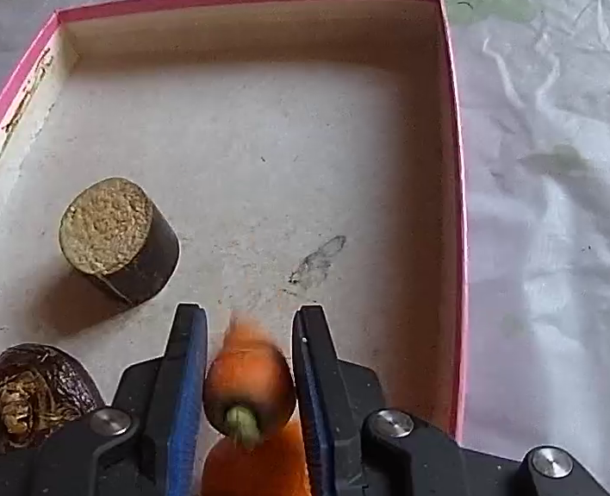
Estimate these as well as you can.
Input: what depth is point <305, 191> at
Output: 19.1 cm
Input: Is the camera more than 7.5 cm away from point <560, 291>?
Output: yes
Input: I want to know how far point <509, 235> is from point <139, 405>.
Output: 13.4 cm
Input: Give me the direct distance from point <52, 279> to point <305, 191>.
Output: 10.2 cm
